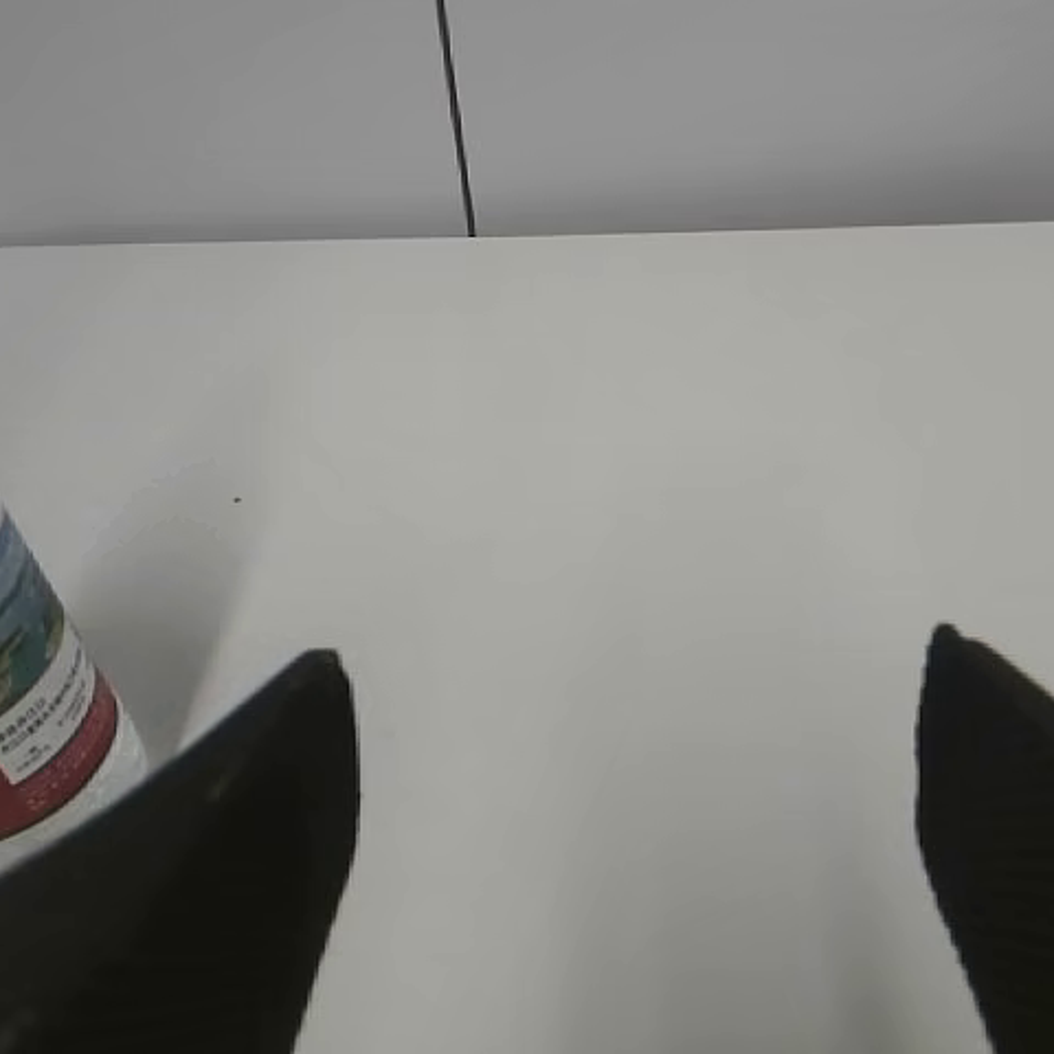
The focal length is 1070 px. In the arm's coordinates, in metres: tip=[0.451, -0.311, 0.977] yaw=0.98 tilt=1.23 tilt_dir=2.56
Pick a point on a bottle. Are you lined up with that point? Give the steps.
Bottle: pixel (38, 741)
Going straight down, the gripper lands: below the picture
Gap right in the picture ≈ -0.161 m
Gap up in the picture ≈ 0.097 m
Picture right, in the arm's axes = (cos(yaw), sin(yaw)) = (cos(0.98), sin(0.98)) = (0.557, 0.830)
Picture up, in the arm's axes = (-sin(yaw), cos(yaw)) = (-0.830, 0.557)
Move = gap right × picture right + gap up × picture up = -0.161 × (0.557, 0.830) + 0.097 × (-0.830, 0.557) = (-0.170, -0.080) m
Target = tip + move = (0.451, -0.311) + (-0.170, -0.080) = (0.281, -0.391) m
Length of the move = √((-0.170)² + (-0.080)²) = 0.188 m
Lined up (within 0.02 m)? 0.188 ≥ 0.02, so no
